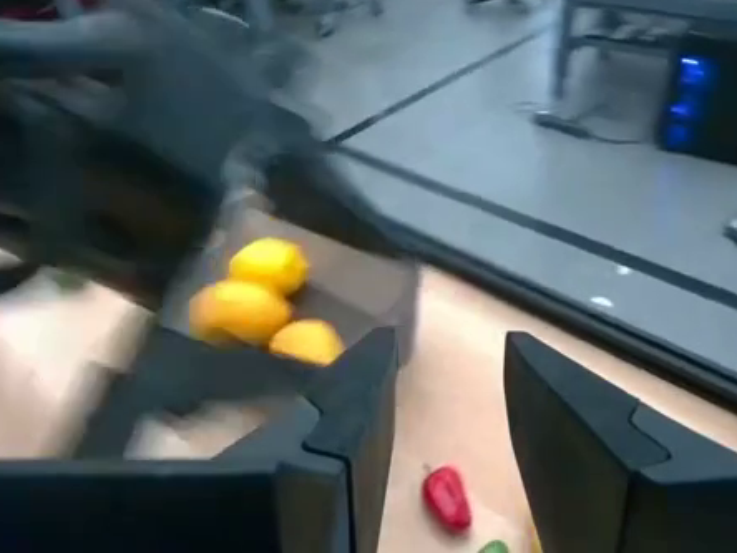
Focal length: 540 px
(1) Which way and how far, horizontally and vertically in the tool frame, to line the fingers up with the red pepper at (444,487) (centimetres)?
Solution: Shift 1.4 centimetres right and 19.1 centimetres down.
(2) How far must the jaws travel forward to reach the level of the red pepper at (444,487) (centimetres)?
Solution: About 16.1 centimetres along the axis.
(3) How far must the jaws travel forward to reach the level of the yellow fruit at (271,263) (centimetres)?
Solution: About 33.2 centimetres along the axis.
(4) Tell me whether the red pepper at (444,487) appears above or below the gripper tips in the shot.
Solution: The red pepper at (444,487) appears below the gripper tips in the shot.
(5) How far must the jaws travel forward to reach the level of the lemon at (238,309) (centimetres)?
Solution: About 27.0 centimetres along the axis.
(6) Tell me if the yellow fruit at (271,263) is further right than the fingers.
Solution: No.
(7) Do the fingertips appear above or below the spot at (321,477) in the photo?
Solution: The fingertips appear above the spot at (321,477) in the photo.
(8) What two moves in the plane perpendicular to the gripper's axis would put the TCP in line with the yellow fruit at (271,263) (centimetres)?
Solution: You'd move 12.5 centimetres left and 11.0 centimetres down.
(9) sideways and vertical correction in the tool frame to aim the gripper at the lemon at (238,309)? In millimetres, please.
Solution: Move 137 millimetres left and 124 millimetres down.
